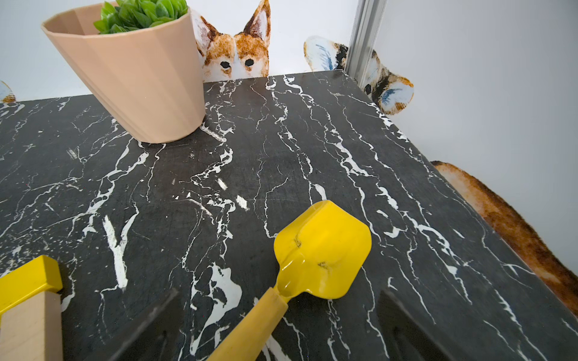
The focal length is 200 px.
[request] From the wrist camera view, how far is the yellow body block at [43, 281] from the fingertips in inches?
[reply] 7.4 in
